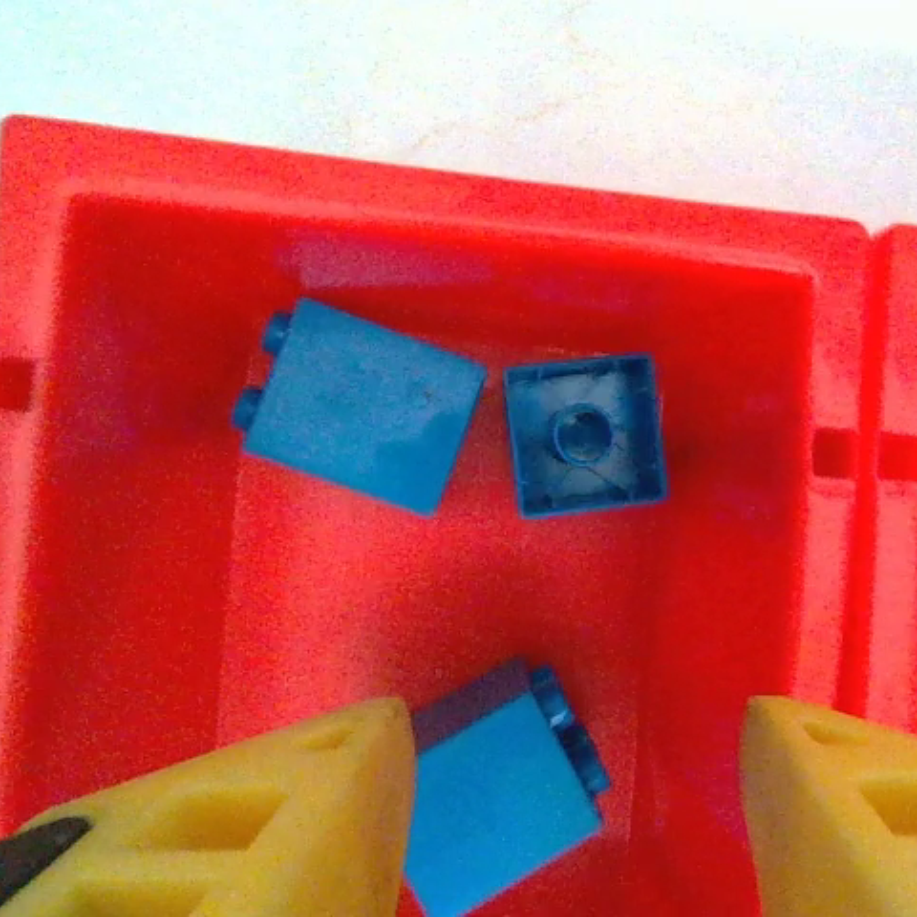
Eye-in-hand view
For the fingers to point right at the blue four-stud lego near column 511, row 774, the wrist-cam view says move down.
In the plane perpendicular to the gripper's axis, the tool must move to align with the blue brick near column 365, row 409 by 0.039 meters to the left and 0.019 meters up.
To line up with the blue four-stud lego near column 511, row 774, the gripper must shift left.
